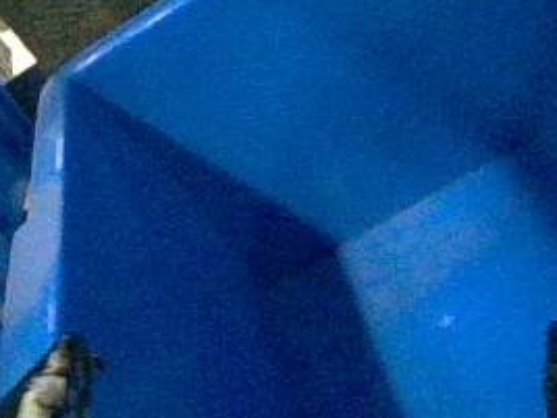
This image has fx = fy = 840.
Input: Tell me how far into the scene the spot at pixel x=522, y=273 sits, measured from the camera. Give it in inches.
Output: Maybe 15.5 inches.
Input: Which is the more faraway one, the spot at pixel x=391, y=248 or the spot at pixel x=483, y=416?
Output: The spot at pixel x=391, y=248 is the farther one.
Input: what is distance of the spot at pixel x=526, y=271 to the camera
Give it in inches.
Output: The camera is 15.5 inches from the spot at pixel x=526, y=271.
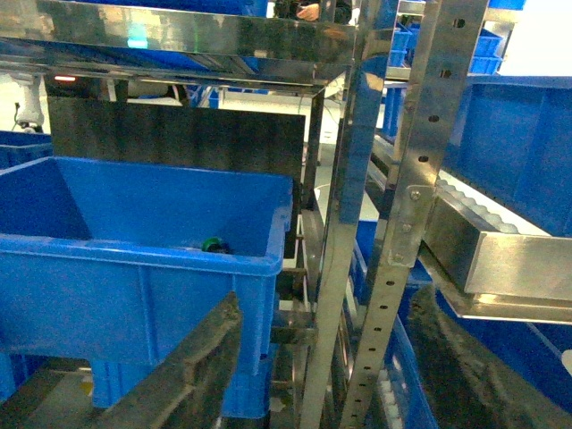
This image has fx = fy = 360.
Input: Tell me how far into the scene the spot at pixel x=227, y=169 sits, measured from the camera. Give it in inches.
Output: Maybe 26.8 inches.
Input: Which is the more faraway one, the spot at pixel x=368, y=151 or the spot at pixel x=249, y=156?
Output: The spot at pixel x=249, y=156 is the farther one.
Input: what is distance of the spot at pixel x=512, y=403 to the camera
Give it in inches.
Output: The camera is 2.5 inches from the spot at pixel x=512, y=403.
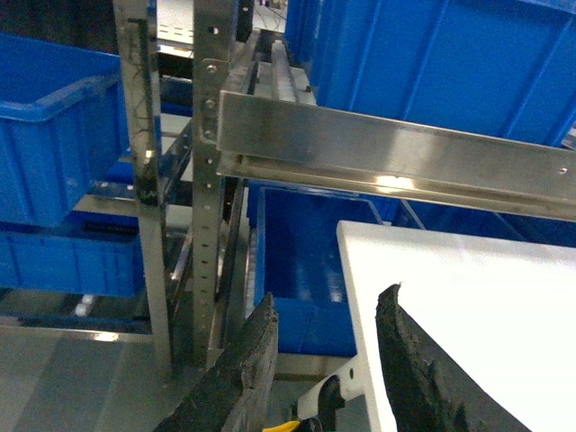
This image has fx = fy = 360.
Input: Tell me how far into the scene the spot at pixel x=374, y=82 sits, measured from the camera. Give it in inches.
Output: Maybe 15.9 inches.
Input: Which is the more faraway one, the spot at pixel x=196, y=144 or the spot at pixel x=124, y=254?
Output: The spot at pixel x=124, y=254 is the farther one.
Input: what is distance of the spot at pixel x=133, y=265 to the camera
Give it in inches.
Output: The camera is 34.2 inches from the spot at pixel x=133, y=265.
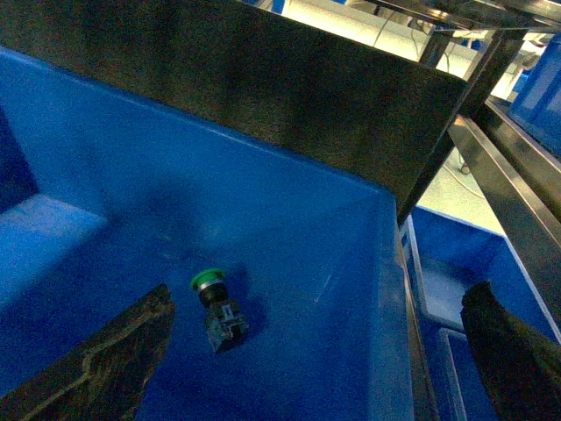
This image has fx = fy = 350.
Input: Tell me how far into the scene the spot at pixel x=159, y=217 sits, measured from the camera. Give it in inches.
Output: Maybe 16.1 inches.
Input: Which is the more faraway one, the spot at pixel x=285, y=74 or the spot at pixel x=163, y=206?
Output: The spot at pixel x=163, y=206 is the farther one.
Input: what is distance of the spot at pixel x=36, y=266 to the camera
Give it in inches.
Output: The camera is 14.6 inches from the spot at pixel x=36, y=266.
